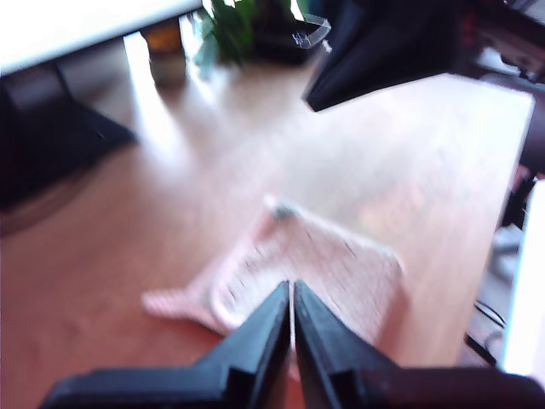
The tea towel at 331,264 lies at roughly 36.7 cm from the camera.
As for the point at 23,348 and the desk at 129,255, the farther away is the desk at 129,255.
Taking depth into account, the desk at 129,255 and the tea towel at 331,264 are 19.4 cm apart.
From the lens, the point at 445,212 is about 43.2 cm away.
In camera coordinates, the point at 161,307 has a depth of 32.8 cm.
